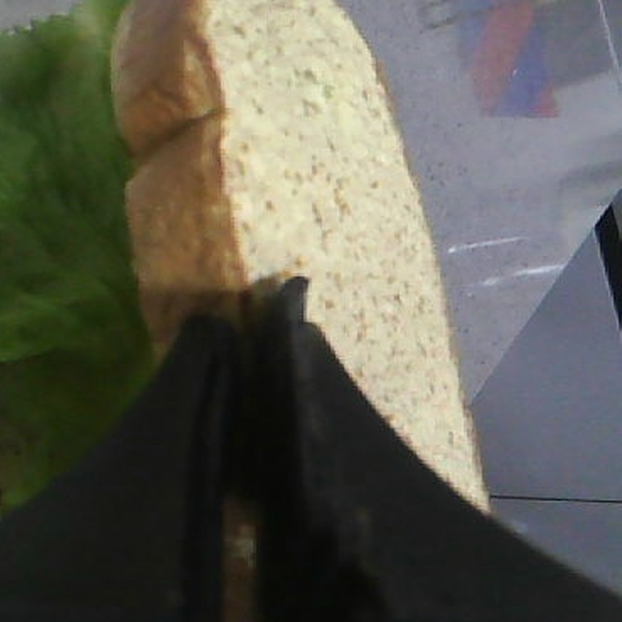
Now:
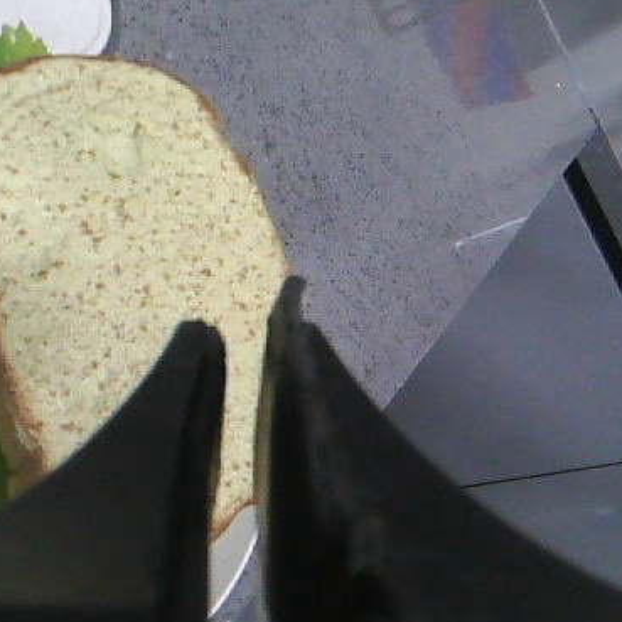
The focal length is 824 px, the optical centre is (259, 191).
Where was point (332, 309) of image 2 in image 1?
hidden
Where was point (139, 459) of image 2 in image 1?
on the gripper
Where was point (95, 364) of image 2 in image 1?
hidden
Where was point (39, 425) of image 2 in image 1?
hidden
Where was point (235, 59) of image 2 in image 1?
hidden
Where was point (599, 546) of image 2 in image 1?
hidden
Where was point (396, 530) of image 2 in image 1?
on the gripper
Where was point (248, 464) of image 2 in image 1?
hidden
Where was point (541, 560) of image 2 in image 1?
on the gripper
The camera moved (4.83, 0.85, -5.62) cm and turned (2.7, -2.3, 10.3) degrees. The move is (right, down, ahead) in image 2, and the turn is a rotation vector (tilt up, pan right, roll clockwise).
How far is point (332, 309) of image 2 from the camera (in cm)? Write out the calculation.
Same point in image 1: hidden, so can't triangulate
Depth by eye ≈ 41.1 cm
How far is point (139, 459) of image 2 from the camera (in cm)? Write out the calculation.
Same point in image 1: it moves with the camera, so can't triangulate
Depth by eye ≈ 8.0 cm
